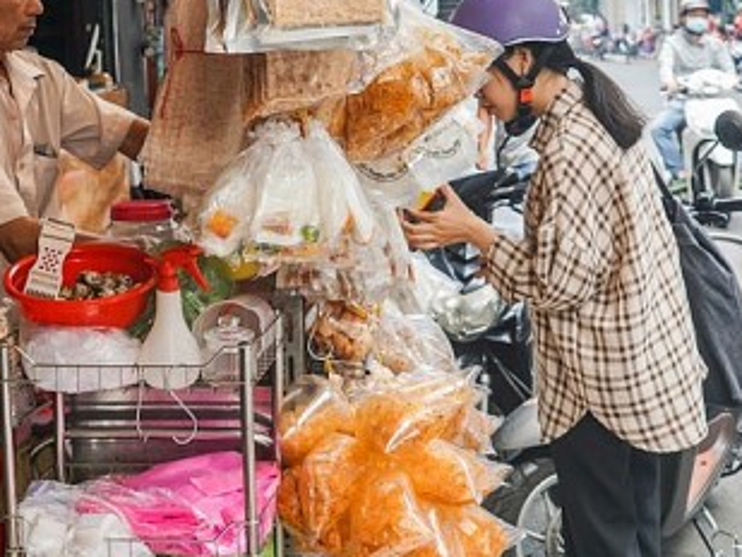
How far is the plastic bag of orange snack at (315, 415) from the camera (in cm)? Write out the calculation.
Endpoints: (307, 375), (307, 455)
Real size ~ 15.1 cm
Size in the image = 455 - 375 = 80 px
Focal length ~ 1250 px
Depth = focal length * real size / size in the image = 1250 * 15.1 / 80 = 235.9 cm
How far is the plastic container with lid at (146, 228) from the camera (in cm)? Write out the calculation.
Endpoints: (108, 225), (177, 225)
Real size ~ 14.5 cm
Size in the image = 177 - 108 = 69 px
Depth = focal length * real size / size in the image = 1250 * 14.5 / 69 = 262.7 cm
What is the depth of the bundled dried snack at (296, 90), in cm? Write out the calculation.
Endpoints: (248, 90), (361, 65)
Real size ~ 20.2 cm
Size in the image = sqrt((361 - 248)**2 + (90 - 65)**2) = 116 px
Depth = focal length * real size / size in the image = 1250 * 20.2 / 116 = 217.7 cm
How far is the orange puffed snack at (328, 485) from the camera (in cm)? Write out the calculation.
Endpoints: (353, 437), (302, 546)
Real size ~ 22.1 cm
Size in the image = sqrt((353 - 302)**2 + (546 - 437)**2) = 120 px
Depth = focal length * real size / size in the image = 1250 * 22.1 / 120 = 230.2 cm
